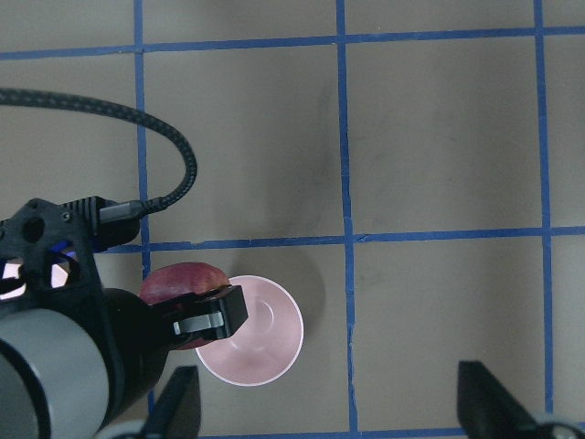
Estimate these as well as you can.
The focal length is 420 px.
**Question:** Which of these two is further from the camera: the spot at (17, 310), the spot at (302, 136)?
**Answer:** the spot at (302, 136)

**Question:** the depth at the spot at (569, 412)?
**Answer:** 0.508 meters

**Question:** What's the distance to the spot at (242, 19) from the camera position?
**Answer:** 0.501 meters

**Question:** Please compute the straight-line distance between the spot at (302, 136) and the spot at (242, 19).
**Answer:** 0.155 meters

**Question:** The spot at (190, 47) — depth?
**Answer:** 0.502 meters

